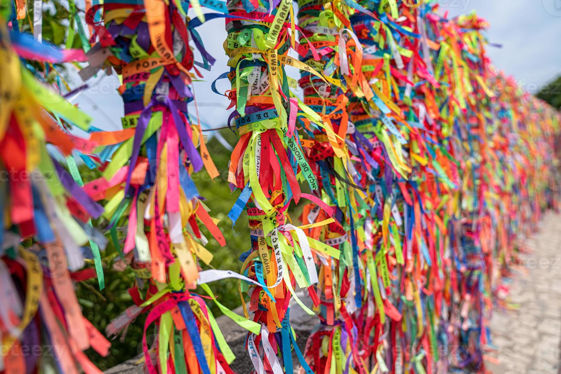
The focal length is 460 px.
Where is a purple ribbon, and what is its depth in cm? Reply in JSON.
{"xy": [77, 192], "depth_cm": 45.3}
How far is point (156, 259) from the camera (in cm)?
52.1
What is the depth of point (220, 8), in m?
0.560
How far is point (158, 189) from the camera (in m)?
0.517
